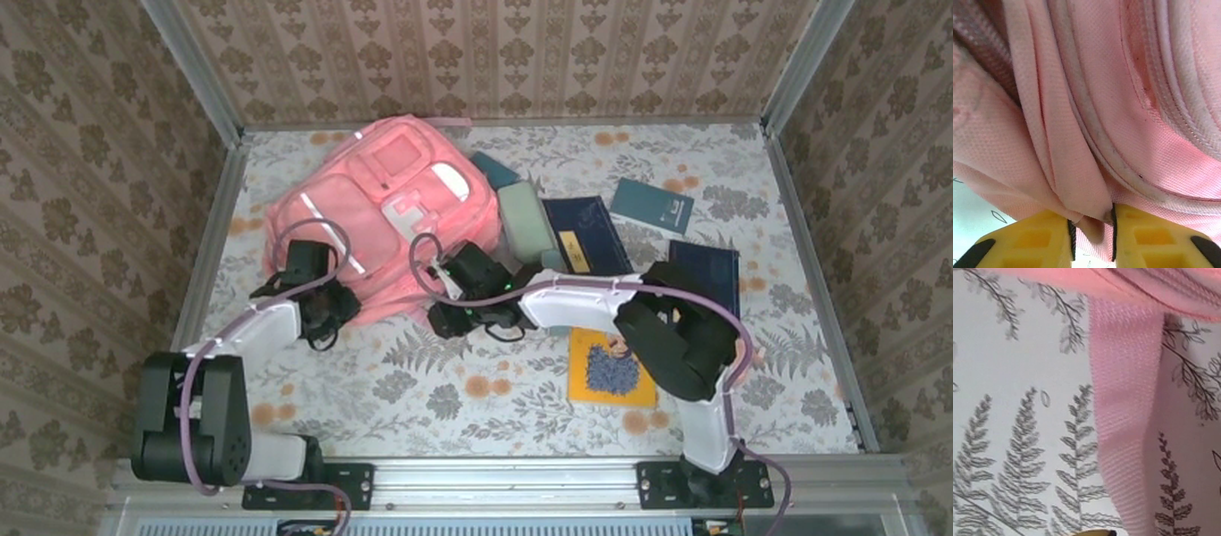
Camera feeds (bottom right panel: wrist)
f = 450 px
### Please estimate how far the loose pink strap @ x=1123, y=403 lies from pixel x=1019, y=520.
Between the loose pink strap @ x=1123, y=403 and pixel x=1019, y=520, the distance is 5.2 cm.

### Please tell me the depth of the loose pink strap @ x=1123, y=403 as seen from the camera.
The range from the camera to the loose pink strap @ x=1123, y=403 is 12.9 cm.

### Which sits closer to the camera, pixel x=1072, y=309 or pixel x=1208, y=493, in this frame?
Out of pixel x=1072, y=309 and pixel x=1208, y=493, closest to the camera is pixel x=1208, y=493.

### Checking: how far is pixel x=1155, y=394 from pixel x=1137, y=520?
Taking depth into account, pixel x=1155, y=394 and pixel x=1137, y=520 are 3.6 cm apart.

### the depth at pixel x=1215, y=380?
Pixel x=1215, y=380 sits 12.0 cm from the camera.

